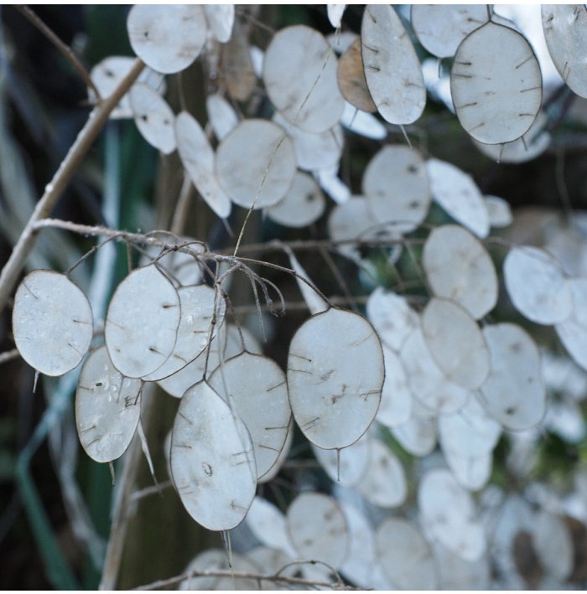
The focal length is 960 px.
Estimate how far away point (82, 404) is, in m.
0.311
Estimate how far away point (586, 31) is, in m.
0.330
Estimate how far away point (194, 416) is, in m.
0.289
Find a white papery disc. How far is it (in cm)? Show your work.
Pixel: (212, 460)
Opposite edges: (199, 383), (225, 529)
Apparent span = sqrt((225 - 199)^2 + (529 - 383)^2) = 148 px
Actual span ≈ 4.4 cm
Depth = focal length * actual span / apparent span = 960 * 4.4 / 148 = 28.5 cm
